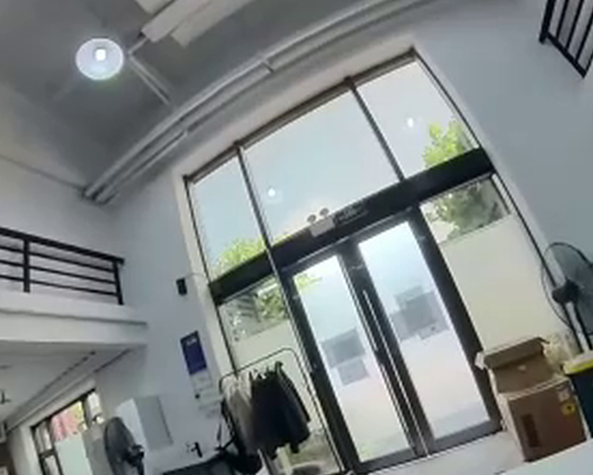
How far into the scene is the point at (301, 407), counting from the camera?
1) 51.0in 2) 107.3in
2
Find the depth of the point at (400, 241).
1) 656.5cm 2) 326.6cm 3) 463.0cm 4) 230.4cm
2
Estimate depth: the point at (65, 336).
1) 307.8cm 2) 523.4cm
1
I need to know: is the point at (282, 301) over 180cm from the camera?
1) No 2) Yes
2
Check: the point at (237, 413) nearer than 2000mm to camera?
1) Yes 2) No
2
